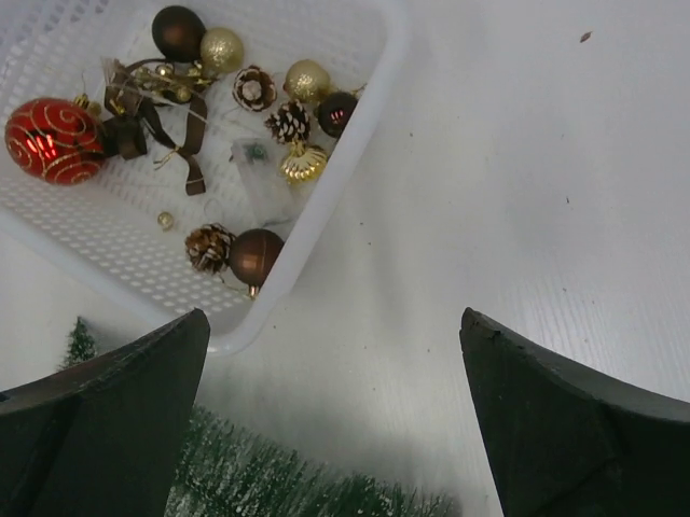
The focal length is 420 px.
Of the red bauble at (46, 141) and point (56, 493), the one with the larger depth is the red bauble at (46, 141).
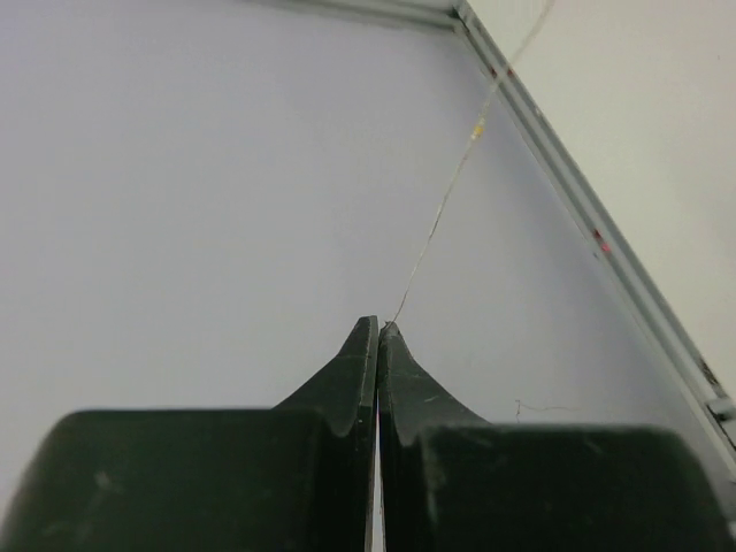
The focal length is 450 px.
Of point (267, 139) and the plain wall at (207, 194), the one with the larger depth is point (267, 139).
